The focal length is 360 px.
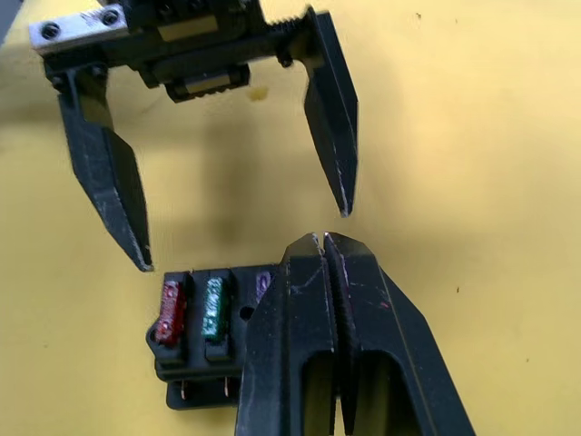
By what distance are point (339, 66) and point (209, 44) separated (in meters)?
0.052

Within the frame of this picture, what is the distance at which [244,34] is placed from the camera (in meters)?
0.142

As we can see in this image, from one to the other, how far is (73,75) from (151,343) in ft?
0.325

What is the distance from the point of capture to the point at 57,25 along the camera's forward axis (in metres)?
0.121

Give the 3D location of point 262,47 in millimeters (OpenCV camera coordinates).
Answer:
(-11, -70, 147)

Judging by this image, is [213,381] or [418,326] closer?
[418,326]

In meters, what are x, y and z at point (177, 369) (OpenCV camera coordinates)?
(-0.040, 0.055, 0.126)

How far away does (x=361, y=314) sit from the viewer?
6.4cm

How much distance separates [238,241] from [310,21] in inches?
3.87

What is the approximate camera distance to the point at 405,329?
6.4cm

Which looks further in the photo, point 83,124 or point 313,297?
point 83,124

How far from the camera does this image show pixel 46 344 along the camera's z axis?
0.477 feet

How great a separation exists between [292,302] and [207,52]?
11.5 centimetres

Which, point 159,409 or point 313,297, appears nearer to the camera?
point 313,297

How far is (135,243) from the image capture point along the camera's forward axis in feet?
0.374

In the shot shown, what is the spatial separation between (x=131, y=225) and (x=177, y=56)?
0.071 metres

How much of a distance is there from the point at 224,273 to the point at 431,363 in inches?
3.67

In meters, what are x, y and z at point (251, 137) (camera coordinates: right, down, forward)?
(-0.021, -0.042, 0.194)

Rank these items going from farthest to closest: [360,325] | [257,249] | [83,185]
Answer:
[257,249] → [83,185] → [360,325]

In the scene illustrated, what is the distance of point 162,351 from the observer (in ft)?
0.411

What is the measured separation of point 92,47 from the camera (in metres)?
0.125

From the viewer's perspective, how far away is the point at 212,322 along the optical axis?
0.410 feet

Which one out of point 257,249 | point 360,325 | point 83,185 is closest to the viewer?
point 360,325
